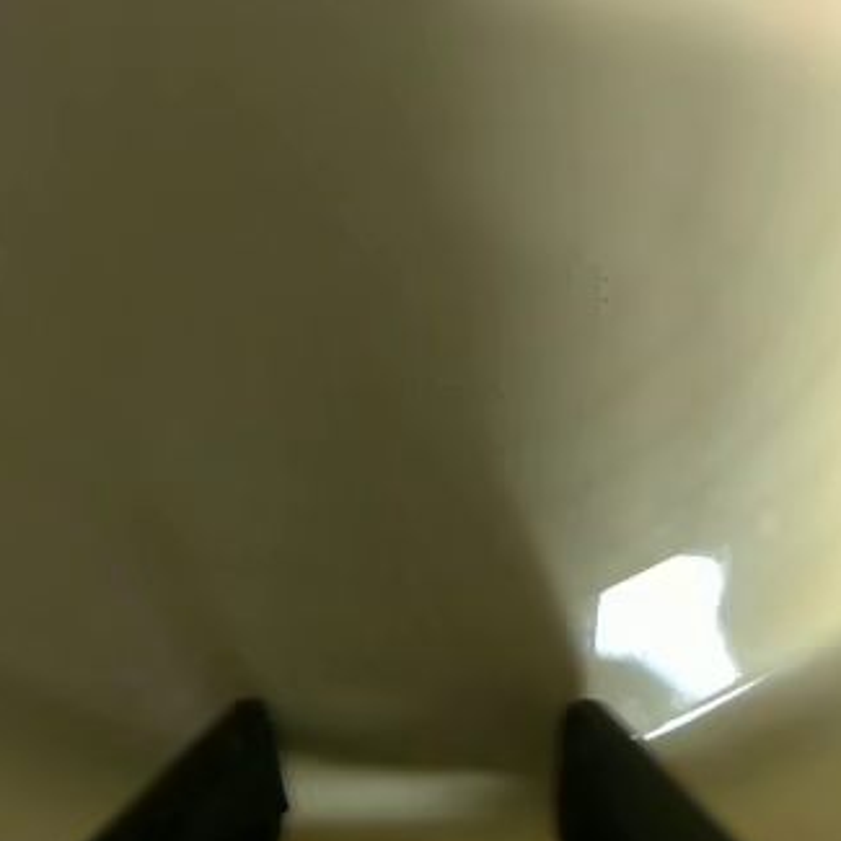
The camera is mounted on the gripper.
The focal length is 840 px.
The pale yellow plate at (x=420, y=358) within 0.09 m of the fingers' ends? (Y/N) Y
